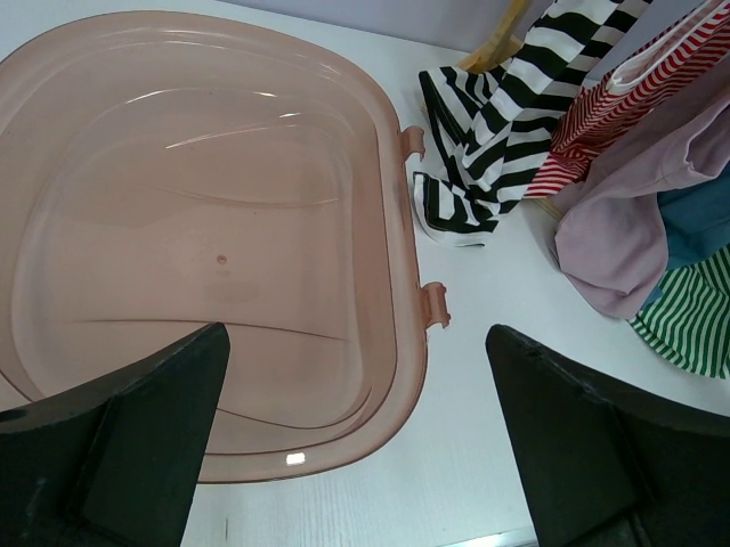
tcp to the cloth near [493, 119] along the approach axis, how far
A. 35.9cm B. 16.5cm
A
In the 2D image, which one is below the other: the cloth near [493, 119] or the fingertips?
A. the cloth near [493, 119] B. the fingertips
B
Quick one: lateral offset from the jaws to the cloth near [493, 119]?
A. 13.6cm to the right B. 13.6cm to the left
A
